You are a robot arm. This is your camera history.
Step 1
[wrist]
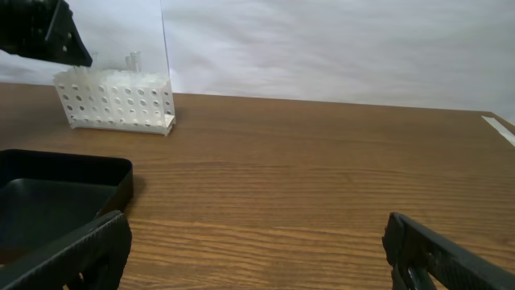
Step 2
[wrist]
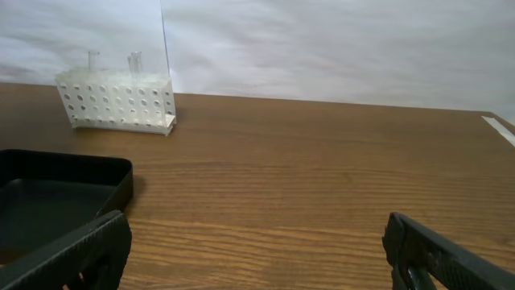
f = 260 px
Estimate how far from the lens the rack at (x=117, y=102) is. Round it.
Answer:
17in
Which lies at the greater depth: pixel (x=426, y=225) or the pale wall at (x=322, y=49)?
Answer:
The pale wall at (x=322, y=49)
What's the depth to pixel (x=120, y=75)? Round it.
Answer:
18in
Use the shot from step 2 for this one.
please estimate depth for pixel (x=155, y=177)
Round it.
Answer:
15in
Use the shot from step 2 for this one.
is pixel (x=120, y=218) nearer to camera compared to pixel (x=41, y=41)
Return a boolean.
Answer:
True
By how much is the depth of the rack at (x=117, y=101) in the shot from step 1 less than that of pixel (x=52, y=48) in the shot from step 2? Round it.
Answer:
5in
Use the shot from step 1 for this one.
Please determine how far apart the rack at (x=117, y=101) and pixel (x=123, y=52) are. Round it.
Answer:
8in
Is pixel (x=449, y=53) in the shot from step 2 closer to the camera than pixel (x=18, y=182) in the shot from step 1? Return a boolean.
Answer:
False
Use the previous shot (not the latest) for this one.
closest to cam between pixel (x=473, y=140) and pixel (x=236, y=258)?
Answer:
Pixel (x=236, y=258)
